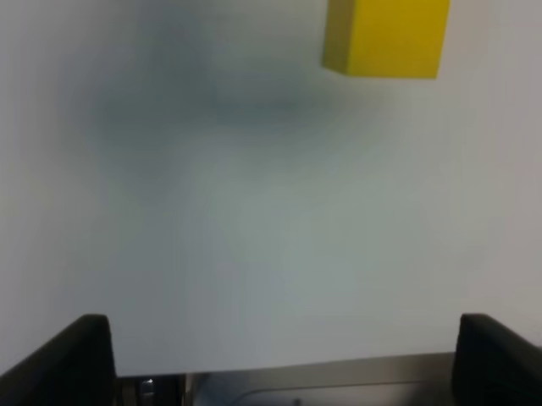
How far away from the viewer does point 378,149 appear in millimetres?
261

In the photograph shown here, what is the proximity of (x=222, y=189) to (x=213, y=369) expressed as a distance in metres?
0.102

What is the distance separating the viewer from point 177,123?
0.238m

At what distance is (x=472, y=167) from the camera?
0.901 feet

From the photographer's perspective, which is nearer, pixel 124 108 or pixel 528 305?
pixel 124 108

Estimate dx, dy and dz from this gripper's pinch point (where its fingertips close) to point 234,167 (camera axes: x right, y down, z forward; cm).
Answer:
(-2.4, -4.9, 12.5)

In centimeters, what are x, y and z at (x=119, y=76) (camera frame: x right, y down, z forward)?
(-6.9, -5.7, 22.8)

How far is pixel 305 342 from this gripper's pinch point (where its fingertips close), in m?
0.169

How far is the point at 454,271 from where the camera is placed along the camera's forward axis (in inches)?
11.45

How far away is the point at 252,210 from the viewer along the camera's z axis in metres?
0.257

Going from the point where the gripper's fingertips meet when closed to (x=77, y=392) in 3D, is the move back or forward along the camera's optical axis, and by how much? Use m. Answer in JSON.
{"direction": "back", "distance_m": 0.033}

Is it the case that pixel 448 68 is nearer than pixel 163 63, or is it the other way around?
pixel 163 63

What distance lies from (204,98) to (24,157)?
0.083 m

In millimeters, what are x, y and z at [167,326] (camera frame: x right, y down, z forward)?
(-56, 62, 266)

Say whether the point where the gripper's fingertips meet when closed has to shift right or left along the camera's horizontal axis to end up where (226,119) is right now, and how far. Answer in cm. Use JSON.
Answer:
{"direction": "left", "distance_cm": 2.7}

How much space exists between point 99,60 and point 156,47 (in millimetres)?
25

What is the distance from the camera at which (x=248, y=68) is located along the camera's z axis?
237 mm

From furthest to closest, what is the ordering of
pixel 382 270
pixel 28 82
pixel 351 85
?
pixel 382 270 → pixel 351 85 → pixel 28 82

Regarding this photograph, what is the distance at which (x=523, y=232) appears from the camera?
29.3cm

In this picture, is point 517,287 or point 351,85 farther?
point 517,287

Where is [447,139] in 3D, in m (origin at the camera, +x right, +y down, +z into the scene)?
(0.089, -0.034, 0.267)

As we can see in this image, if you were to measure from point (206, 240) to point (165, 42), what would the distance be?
0.311 feet

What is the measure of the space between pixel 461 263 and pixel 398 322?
0.049m

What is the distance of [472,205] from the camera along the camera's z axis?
0.923ft

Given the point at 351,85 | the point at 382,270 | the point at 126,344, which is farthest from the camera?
the point at 382,270

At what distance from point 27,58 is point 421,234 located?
0.209 metres

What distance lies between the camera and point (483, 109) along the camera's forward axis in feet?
0.875
